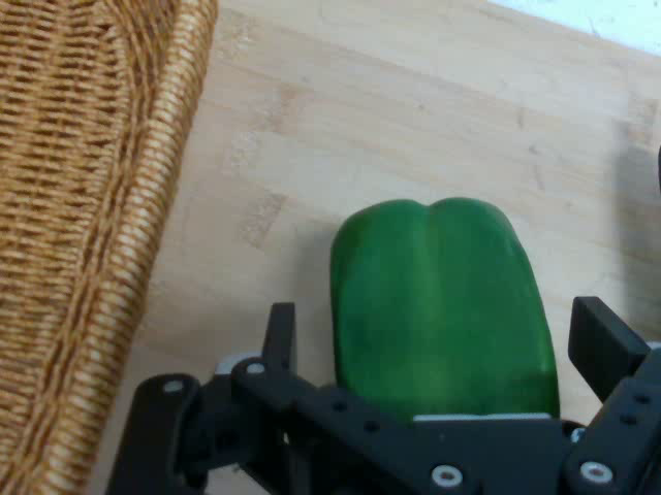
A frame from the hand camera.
**Is the wicker basket at [84, 206] out past 10cm from the camera? Return a boolean.**
True

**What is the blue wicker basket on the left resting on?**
The basket is tan, not blue; it's on a wooden surface.

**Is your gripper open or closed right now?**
My gripper is open.

**What's the distance from my viewpoint to the surface at [529, 446]? Roughly is fine. Reply in plain English.**
The surface at [529, 446] appears at a camera distance of 11cm.

**Can you tell if the surface at [541, 432] is closer to the camera than the green bell pepper at [439, 299]? Return a boolean.**
True

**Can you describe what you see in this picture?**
A green bell pepper sits on a light wooden surface near my black gripper, with a woven wicker basket on the left.

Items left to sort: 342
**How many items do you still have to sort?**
342 items

